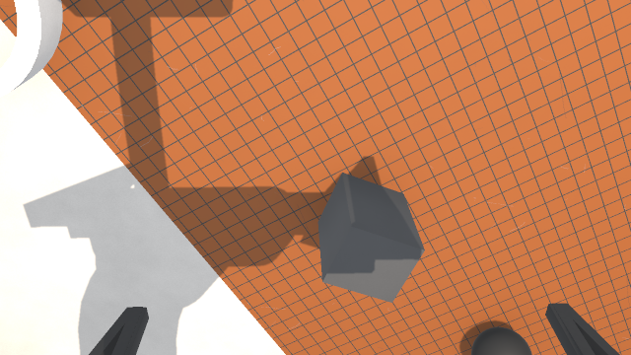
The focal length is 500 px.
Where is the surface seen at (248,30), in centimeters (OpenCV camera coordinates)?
(-3.4, -7.5, 25.5)

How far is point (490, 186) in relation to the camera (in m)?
0.304

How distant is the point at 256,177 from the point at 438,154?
0.350ft

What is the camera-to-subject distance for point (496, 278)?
0.339 m

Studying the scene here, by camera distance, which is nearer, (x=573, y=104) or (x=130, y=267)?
(x=573, y=104)

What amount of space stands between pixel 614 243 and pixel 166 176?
0.288m

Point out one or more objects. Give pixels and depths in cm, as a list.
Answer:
- block [368,239]: 25.0 cm

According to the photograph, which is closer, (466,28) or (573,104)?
(466,28)

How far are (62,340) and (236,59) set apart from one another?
0.787 ft

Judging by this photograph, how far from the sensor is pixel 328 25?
0.255 m

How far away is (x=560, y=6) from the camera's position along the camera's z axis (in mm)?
255

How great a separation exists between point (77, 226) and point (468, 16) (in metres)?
0.255

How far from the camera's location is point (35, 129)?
0.908 feet

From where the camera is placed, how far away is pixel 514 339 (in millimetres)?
335

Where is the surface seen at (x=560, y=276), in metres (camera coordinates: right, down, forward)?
(0.166, 0.067, 0.340)

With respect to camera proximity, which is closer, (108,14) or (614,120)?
(108,14)

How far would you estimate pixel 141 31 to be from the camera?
0.831 feet

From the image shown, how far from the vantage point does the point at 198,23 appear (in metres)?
0.252
